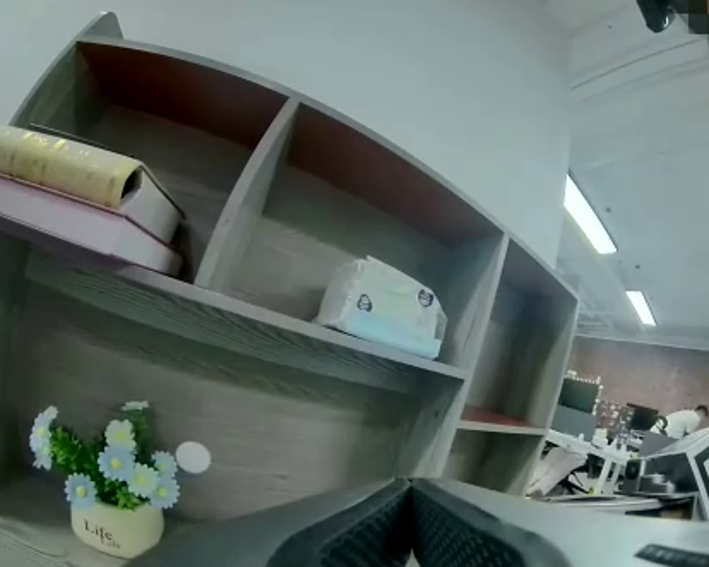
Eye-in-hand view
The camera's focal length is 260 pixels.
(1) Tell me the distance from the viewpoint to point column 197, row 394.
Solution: 12.2 inches
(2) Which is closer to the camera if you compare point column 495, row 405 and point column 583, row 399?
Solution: point column 495, row 405
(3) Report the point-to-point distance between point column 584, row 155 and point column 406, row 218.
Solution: 84.3 inches
